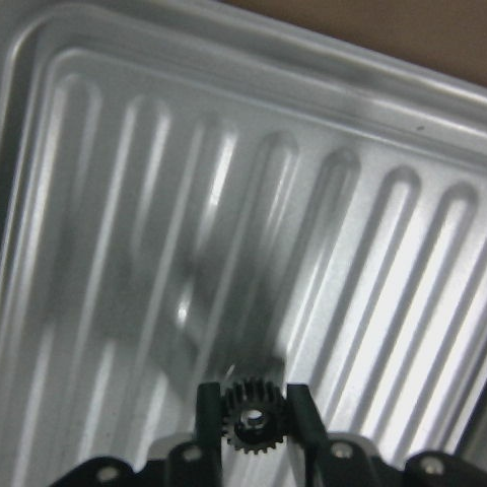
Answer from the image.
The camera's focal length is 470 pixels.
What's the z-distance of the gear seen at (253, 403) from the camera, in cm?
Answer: 14.2
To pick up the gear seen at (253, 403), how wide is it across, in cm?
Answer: 1.8
